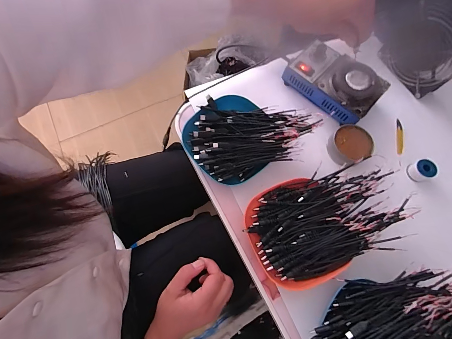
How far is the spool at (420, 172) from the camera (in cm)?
41.7
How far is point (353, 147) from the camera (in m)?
0.417
